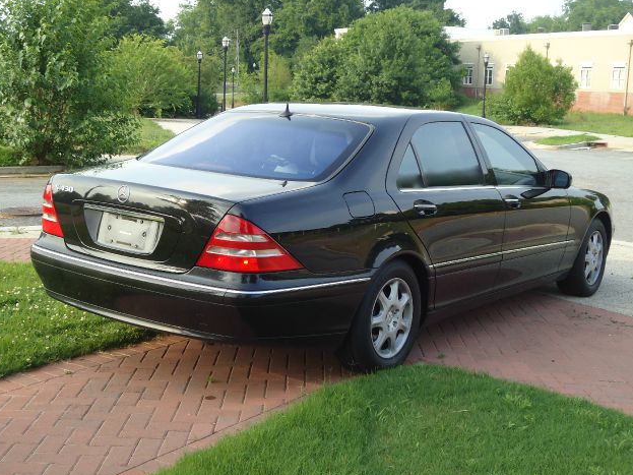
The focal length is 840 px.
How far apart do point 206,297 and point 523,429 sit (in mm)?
1653

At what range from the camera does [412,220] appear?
16.3ft

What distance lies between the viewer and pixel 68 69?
15685mm

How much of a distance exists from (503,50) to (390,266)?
64.3 meters

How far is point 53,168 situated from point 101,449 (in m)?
13.6

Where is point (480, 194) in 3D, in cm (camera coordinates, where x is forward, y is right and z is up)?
(561, 110, 29)

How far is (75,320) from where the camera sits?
5.53 metres

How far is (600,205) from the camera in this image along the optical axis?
7215 mm

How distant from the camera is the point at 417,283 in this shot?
5037 millimetres

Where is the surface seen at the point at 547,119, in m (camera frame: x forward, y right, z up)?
(47.00, 12.98, 6.63)

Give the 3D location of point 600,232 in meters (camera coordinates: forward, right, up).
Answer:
(7.37, 2.51, 0.04)

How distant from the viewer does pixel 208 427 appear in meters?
4.02

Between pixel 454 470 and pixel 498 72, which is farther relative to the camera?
pixel 498 72

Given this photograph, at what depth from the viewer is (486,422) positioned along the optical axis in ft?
13.2

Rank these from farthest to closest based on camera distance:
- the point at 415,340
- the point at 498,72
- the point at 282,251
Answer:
the point at 498,72 > the point at 415,340 > the point at 282,251

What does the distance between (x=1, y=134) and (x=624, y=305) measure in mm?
12802

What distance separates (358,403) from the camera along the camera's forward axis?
4202 millimetres

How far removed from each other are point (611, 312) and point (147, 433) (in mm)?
4223

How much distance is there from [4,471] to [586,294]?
5.23 meters

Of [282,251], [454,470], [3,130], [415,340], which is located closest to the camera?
[454,470]

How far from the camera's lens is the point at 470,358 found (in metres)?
5.31

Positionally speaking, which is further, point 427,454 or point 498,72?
point 498,72
